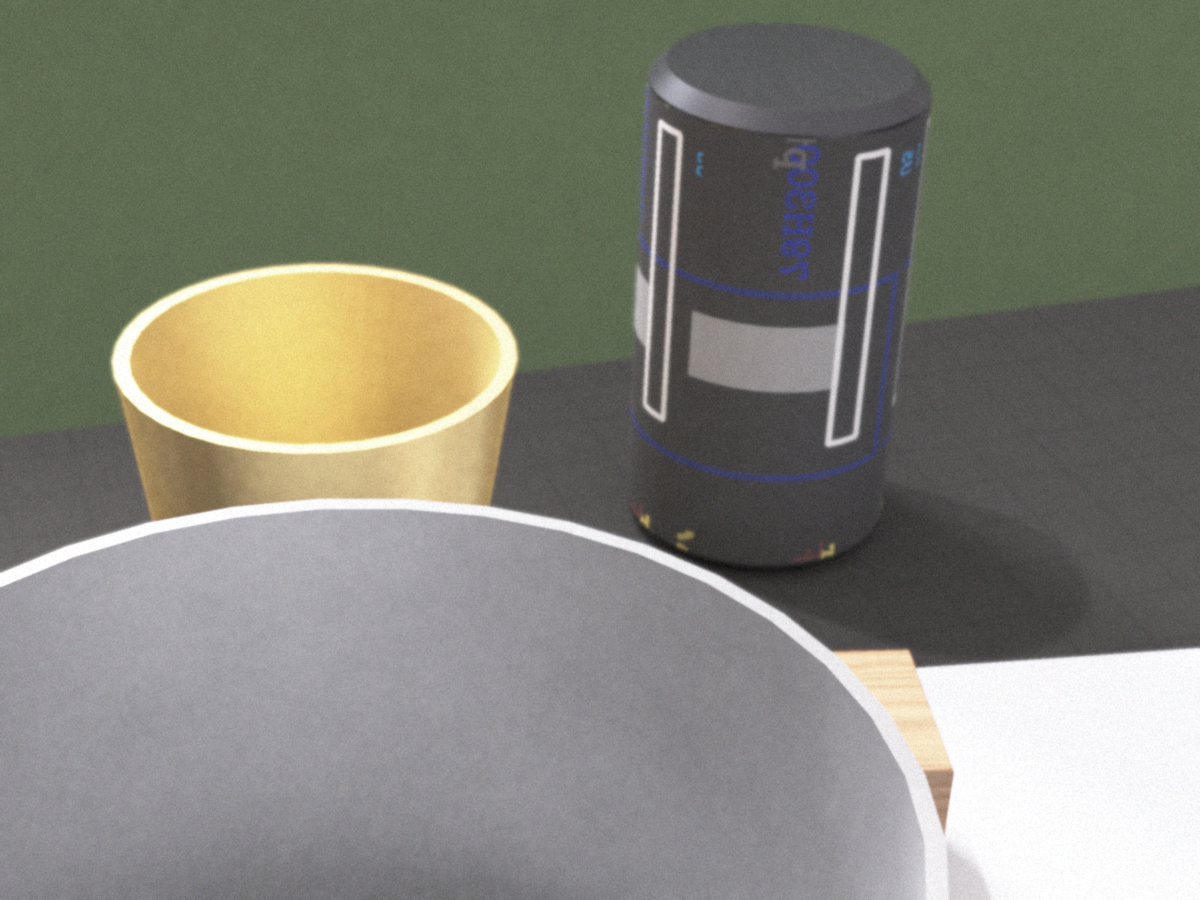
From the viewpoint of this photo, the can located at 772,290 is 48.7 centimeters away.
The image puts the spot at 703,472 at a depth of 51.6 centimeters.
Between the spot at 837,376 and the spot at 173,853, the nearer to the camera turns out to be the spot at 173,853.
